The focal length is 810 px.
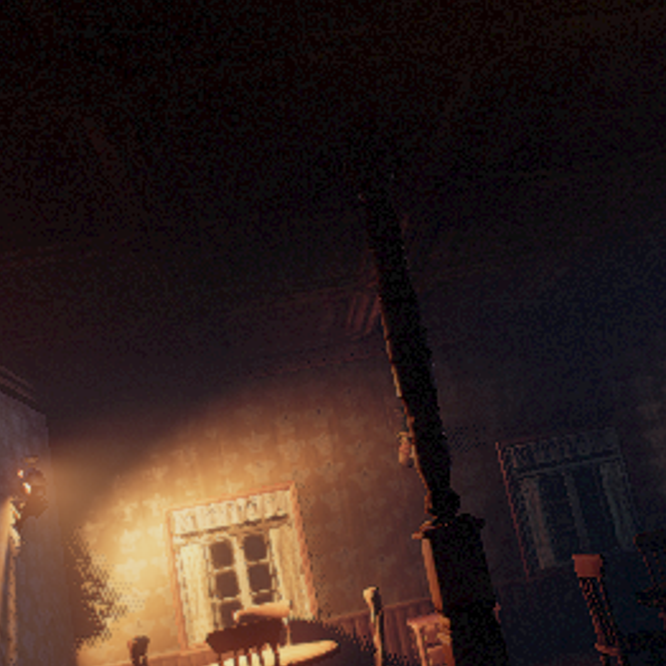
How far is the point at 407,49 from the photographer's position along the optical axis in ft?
13.5

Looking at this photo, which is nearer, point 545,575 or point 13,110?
point 13,110

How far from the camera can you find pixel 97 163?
4.61m

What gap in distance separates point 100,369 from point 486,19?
20.0 ft

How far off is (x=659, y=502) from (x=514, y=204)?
5.05 metres

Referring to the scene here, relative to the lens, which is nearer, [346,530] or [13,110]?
[13,110]

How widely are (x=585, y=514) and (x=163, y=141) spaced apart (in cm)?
862

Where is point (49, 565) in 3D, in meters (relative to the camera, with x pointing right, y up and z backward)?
(-2.97, -2.47, -8.51)

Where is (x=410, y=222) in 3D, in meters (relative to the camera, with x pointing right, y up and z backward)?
(0.61, 0.84, -6.34)

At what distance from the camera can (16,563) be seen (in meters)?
7.53

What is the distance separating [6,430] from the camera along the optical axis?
8.00 meters

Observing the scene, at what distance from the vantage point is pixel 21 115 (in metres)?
4.04

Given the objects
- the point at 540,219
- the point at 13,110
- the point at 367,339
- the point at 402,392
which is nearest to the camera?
the point at 13,110

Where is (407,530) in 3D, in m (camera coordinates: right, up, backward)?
(0.88, -2.32, -9.33)

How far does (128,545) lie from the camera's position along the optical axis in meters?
9.15

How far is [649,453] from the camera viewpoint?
9699 millimetres

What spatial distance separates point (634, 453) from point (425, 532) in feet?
20.4

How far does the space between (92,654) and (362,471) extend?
360 cm

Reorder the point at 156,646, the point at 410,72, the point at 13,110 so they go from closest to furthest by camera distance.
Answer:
the point at 13,110, the point at 410,72, the point at 156,646

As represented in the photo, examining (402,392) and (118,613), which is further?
(118,613)

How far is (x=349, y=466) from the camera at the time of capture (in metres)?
9.49

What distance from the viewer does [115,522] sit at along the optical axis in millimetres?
9212

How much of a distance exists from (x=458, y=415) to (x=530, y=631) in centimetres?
262
